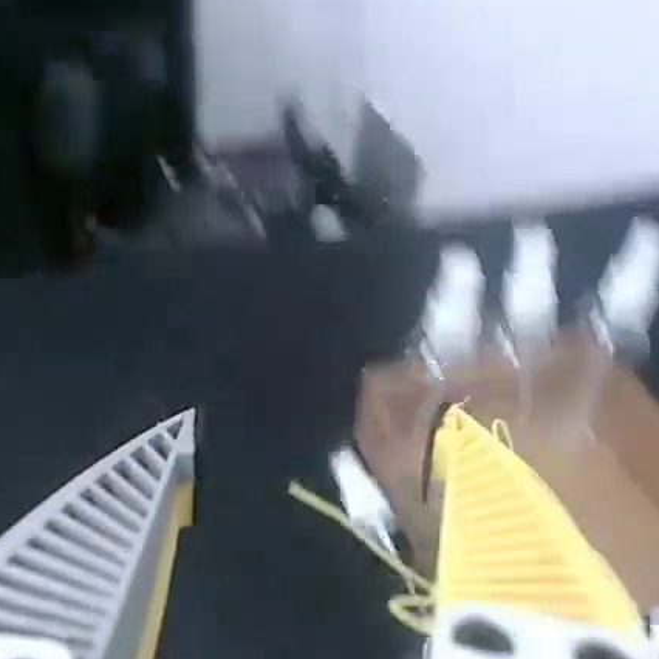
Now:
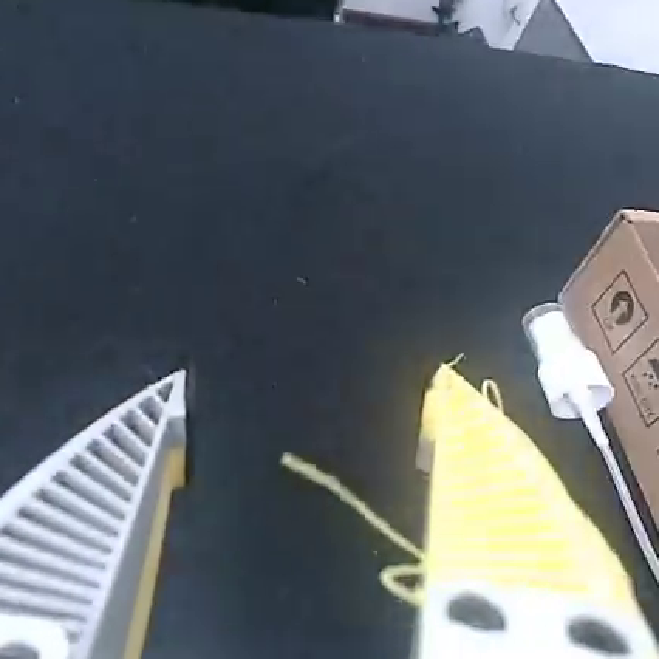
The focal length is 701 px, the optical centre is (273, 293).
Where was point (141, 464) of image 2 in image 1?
on the gripper
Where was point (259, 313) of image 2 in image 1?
hidden
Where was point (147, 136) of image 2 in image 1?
[44, 391]
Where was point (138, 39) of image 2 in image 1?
[20, 308]
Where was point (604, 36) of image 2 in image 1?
[415, 121]
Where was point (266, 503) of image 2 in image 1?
[179, 652]
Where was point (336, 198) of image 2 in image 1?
[191, 400]
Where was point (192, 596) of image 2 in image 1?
out of view
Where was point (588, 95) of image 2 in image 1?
[363, 252]
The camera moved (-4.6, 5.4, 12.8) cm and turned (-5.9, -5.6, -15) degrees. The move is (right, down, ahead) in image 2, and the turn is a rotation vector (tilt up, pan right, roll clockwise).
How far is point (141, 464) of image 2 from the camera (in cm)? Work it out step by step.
Same point in image 1: it moves with the camera, so can't triangulate
Estimated depth ≈ 10.9 cm
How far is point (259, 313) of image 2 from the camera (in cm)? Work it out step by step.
Same point in image 1: hidden, so can't triangulate
Estimated depth ≈ 26.6 cm
